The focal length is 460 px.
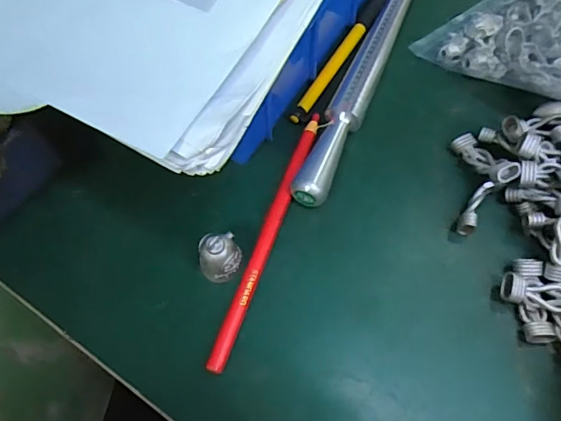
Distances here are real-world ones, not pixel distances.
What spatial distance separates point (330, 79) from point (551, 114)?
14.2 cm

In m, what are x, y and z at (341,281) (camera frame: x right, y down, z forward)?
(0.035, 0.041, 0.269)

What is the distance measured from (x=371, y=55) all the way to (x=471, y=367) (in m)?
0.20

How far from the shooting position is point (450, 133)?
0.991ft

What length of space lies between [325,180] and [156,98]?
0.370 ft

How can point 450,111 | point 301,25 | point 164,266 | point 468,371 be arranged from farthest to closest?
point 450,111, point 164,266, point 468,371, point 301,25

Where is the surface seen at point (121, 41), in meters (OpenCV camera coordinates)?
(-0.071, -0.076, 0.208)

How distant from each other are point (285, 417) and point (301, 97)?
0.19m

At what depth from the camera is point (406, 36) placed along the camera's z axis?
0.33 metres

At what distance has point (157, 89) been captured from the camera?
0.660ft

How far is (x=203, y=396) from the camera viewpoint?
9.54 inches

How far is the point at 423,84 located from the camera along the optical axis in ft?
1.05

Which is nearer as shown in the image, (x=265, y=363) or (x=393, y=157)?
(x=265, y=363)

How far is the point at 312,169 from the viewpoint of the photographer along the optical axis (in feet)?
0.91

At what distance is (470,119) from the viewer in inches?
12.04

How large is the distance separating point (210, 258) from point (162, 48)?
0.11 m

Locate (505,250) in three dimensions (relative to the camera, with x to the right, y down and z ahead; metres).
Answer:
(0.133, 0.023, 0.273)

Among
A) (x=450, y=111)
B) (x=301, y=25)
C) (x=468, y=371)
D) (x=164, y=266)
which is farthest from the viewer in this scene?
(x=450, y=111)

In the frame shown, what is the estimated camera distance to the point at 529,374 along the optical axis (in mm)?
246

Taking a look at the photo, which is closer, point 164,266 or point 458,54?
point 164,266

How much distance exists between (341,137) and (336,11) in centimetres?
9.1

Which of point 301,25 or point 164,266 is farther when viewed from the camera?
point 164,266

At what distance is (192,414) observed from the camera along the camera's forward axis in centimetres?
23.9
